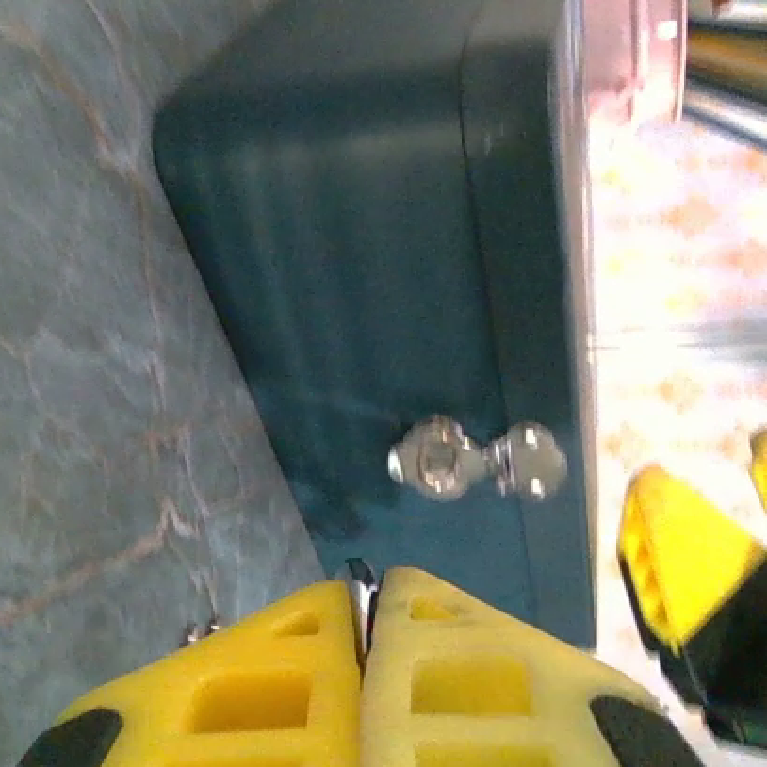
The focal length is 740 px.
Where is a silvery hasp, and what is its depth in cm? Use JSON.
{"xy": [473, 458], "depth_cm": 16.3}
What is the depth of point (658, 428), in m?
0.87
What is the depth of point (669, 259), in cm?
79.3
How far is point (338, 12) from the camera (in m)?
0.17
